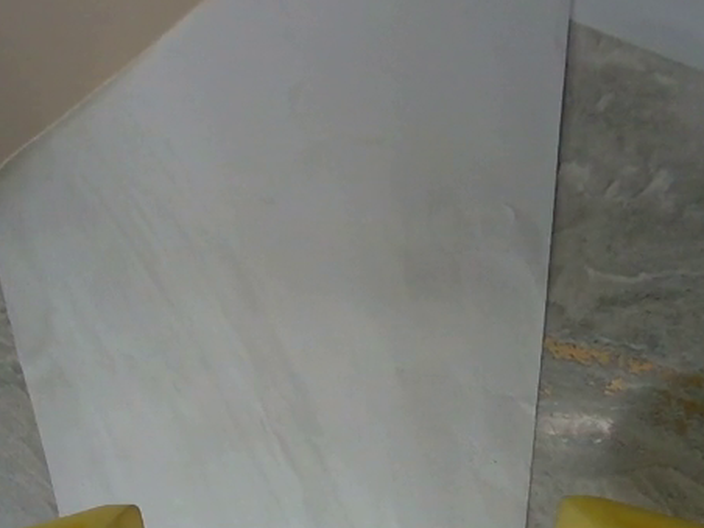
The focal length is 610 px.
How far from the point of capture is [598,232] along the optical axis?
0.090 m

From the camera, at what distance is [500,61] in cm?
9.3

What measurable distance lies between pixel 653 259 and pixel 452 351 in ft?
0.127

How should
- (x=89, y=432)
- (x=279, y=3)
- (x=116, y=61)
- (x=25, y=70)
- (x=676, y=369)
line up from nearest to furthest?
(x=676, y=369)
(x=279, y=3)
(x=116, y=61)
(x=25, y=70)
(x=89, y=432)

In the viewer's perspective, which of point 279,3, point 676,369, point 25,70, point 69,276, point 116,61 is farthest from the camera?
point 69,276

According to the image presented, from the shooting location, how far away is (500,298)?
103 millimetres

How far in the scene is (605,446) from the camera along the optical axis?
9.8 centimetres

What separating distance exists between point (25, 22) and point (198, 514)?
15.2cm

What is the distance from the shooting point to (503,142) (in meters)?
0.096

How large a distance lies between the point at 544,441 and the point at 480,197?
0.044 meters

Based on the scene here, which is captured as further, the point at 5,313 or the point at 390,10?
the point at 5,313

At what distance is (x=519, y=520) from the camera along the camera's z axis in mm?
112

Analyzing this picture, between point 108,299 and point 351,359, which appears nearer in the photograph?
point 351,359

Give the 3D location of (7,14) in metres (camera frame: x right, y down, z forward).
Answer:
(-0.097, -0.070, 0.173)

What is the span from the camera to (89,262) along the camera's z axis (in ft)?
0.609

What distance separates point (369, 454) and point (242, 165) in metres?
0.069

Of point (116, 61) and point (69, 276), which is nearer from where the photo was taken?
point (116, 61)

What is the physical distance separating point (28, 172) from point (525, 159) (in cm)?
16.4

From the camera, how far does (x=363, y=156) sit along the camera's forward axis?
11.3cm

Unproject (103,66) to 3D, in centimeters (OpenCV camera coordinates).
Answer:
(-6.1, -4.9, 15.1)

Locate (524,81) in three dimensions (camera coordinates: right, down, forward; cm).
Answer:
(2.5, -2.7, 9.2)

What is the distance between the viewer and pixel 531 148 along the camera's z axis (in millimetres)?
93
